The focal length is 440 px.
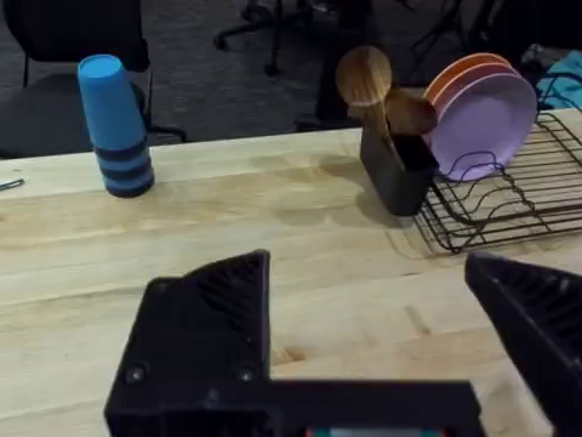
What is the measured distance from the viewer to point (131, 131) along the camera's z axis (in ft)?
1.909

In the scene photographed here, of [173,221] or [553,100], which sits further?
[553,100]

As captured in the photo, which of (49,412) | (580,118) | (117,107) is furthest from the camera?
(580,118)

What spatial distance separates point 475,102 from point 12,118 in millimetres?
1384

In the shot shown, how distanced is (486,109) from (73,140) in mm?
1175

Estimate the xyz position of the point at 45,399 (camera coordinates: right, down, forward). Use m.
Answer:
(-0.266, 0.196, 0.464)

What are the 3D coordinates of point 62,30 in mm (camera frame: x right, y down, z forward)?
(-778, -637, 1472)

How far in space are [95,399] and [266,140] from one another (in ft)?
1.583

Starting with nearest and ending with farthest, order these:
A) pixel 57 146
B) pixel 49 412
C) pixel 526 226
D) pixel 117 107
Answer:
pixel 49 412, pixel 117 107, pixel 526 226, pixel 57 146

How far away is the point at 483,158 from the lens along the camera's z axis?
0.744 m

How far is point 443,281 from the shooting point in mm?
619

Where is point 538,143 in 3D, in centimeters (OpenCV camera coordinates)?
(45.6, -13.7, 83.8)

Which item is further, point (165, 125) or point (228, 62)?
point (228, 62)

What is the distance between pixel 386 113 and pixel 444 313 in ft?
0.890

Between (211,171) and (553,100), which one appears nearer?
(211,171)

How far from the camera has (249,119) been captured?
2167 mm

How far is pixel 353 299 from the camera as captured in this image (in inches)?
23.02

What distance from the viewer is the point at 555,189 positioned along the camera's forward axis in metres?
0.760

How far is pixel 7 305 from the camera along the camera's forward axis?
0.528 meters

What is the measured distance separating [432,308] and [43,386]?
477 millimetres

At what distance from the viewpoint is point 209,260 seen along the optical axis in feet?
1.968

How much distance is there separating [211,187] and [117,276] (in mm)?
201

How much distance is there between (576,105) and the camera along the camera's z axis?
6.746 ft
